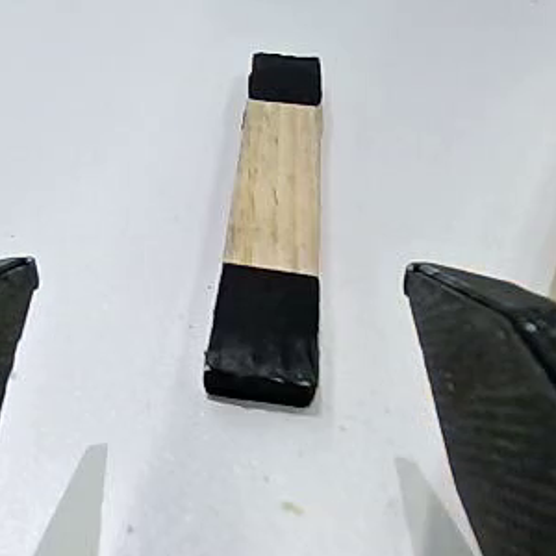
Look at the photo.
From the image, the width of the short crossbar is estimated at 3 centimetres.
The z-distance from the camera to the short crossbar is 16 centimetres.
